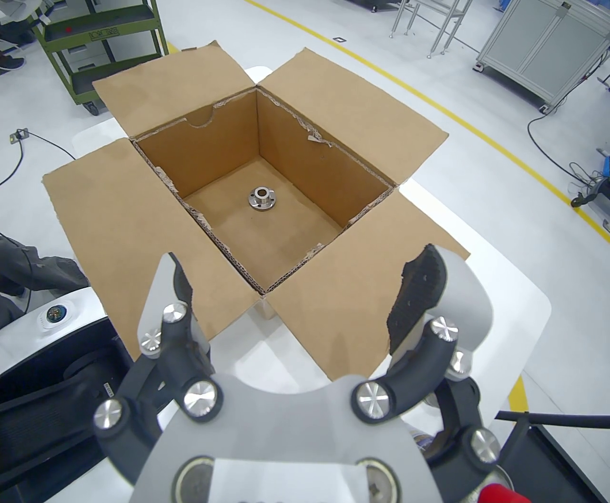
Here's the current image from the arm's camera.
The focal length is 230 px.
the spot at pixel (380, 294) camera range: 0.242 m.
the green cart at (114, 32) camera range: 1.138 m.
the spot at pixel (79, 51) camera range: 1.354 m.
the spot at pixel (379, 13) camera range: 2.853 m.
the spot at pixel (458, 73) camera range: 2.215 m.
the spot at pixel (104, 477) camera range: 0.424 m.
